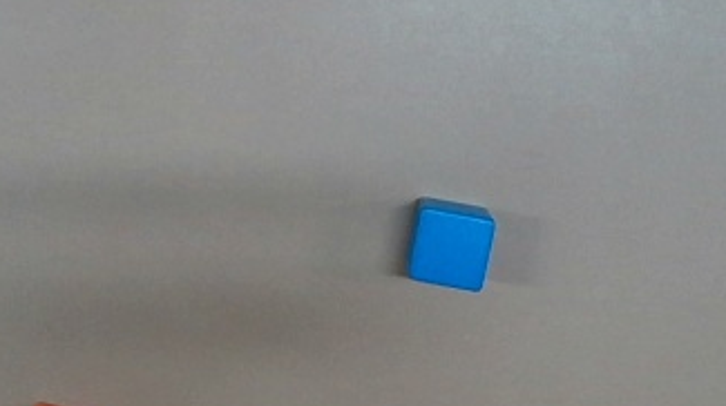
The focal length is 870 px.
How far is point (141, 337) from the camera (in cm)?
64.2
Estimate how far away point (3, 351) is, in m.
0.651
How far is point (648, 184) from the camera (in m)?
0.603
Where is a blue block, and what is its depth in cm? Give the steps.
Position in the image: (454, 233)
Opposite edges: (444, 284), (458, 205)
Size in pixels = √((458 - 444)² + (284 - 205)²) = 80 px
Real size ≈ 5.3 cm
Depth = focal length × real size / size in pixels = 870 × 5.3 / 80 = 57.6 cm
